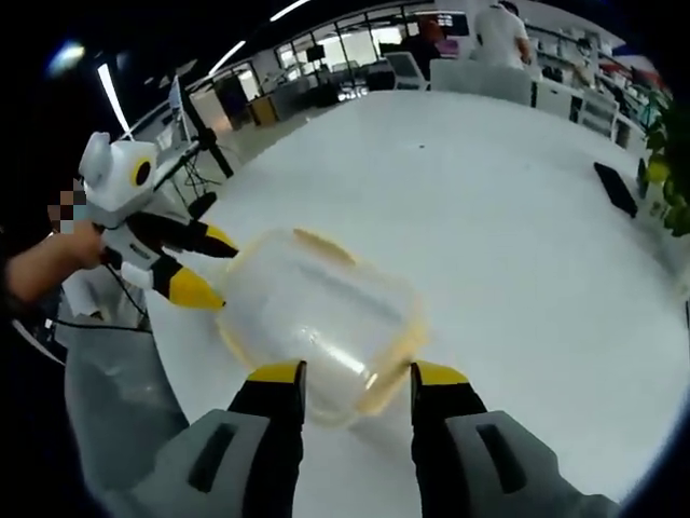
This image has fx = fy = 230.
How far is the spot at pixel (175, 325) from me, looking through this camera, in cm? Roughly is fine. About 28 cm.
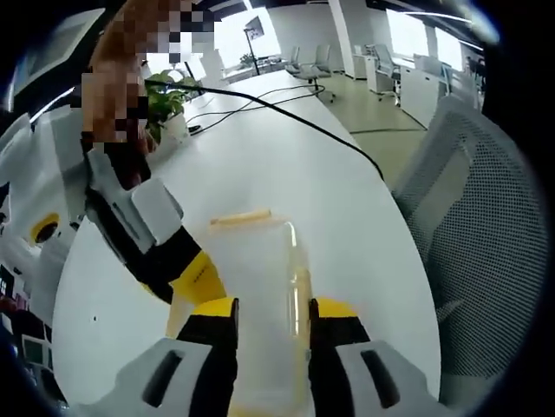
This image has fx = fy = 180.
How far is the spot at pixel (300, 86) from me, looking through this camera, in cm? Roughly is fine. About 71 cm.
